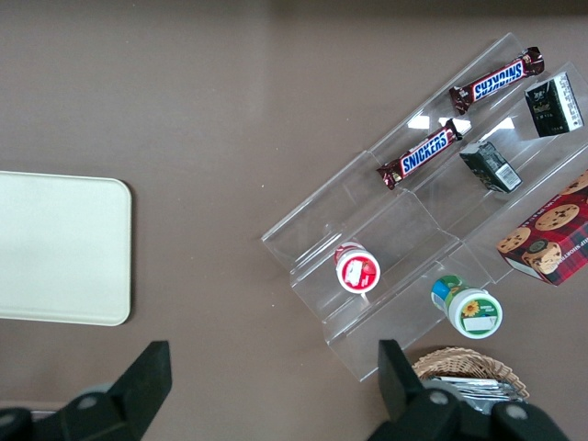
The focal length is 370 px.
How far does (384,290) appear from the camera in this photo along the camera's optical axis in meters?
0.570

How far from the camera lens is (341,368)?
0.629 metres

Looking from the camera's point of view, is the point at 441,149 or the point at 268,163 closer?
the point at 441,149

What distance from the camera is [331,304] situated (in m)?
0.593

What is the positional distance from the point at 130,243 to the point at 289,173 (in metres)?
0.294

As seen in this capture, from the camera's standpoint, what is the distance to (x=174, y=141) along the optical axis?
0.594m

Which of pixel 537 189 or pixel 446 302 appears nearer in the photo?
pixel 446 302

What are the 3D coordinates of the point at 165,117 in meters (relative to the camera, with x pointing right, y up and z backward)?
(-0.216, 0.163, -0.590)

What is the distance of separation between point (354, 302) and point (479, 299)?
0.740 feet

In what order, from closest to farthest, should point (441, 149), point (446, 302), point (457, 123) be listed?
1. point (446, 302)
2. point (441, 149)
3. point (457, 123)

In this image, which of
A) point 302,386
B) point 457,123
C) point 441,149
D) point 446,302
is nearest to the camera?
point 446,302

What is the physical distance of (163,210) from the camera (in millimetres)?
608

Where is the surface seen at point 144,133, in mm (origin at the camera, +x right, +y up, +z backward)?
(-252, 137, -595)

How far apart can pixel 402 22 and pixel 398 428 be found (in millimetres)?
605

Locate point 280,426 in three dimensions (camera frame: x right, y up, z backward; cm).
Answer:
(-3.4, -37.0, -64.9)

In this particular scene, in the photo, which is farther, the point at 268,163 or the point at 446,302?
the point at 268,163

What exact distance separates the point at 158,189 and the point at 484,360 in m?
0.594

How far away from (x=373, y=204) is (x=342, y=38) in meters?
0.264

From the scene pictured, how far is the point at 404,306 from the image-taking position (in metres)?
0.521

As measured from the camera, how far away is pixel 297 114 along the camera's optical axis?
58.3 cm

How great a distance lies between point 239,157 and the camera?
593mm

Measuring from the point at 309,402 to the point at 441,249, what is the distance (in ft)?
1.147

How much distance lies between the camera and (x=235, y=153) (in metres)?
0.593
